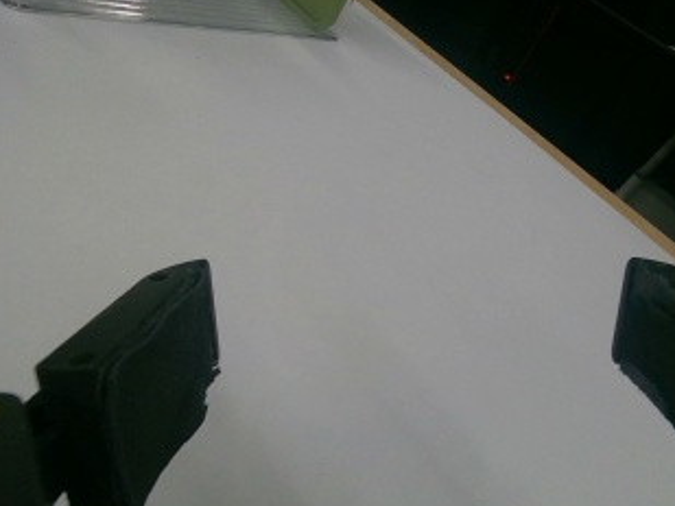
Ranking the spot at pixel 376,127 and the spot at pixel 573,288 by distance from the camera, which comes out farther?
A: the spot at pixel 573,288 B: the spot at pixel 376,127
B
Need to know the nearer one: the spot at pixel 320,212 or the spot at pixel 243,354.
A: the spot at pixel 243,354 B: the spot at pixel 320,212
A
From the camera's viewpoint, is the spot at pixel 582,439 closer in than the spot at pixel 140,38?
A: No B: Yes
B
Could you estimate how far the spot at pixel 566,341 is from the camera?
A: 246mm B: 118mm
A
